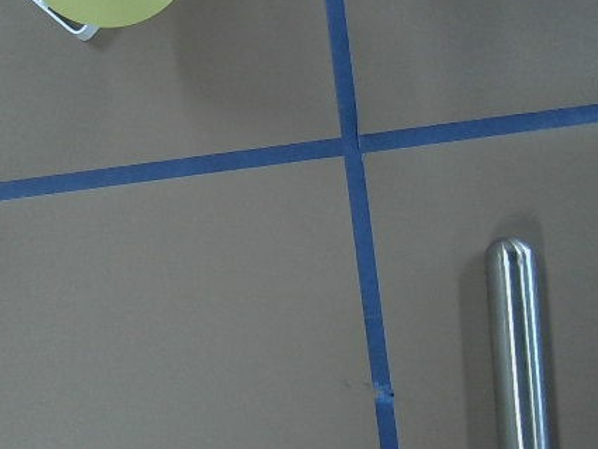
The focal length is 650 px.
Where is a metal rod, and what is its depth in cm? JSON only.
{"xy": [522, 415], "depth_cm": 34.0}
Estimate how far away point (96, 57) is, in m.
0.351
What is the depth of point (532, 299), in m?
0.338
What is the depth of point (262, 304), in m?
0.354
